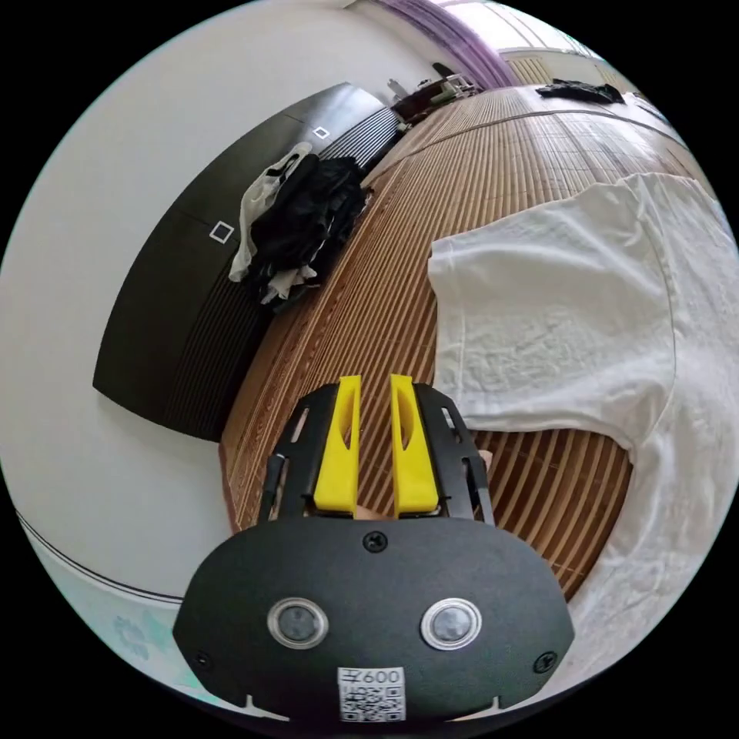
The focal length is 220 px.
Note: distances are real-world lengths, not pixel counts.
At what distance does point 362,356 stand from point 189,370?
0.862 m

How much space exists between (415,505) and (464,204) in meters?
0.438

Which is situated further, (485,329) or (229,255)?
(229,255)

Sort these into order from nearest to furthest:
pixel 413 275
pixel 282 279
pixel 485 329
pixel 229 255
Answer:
pixel 485 329, pixel 413 275, pixel 282 279, pixel 229 255

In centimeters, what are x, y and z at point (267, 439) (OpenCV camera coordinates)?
(-24.6, 14.5, 46.4)

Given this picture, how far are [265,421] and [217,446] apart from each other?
62.2 cm

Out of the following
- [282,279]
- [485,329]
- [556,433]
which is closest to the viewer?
[556,433]

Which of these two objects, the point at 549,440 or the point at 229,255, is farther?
the point at 229,255

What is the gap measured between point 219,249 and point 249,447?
81.9 centimetres

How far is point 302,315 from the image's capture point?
0.572 metres

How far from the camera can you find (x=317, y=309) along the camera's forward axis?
1.629ft

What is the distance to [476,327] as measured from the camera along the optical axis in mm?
216

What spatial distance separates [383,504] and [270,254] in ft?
1.743

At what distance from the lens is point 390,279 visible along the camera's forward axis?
0.358 meters

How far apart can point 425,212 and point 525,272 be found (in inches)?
11.33

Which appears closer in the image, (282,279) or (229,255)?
(282,279)

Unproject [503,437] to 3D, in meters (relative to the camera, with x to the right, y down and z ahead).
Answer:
(0.117, 0.054, 0.171)

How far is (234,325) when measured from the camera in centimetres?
81.7

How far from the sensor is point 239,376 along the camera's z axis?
34.60 inches

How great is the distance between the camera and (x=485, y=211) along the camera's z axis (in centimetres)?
25.9

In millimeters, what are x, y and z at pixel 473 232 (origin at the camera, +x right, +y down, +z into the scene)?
(147, -209, 258)

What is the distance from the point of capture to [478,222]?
0.262m

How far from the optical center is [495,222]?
0.781ft
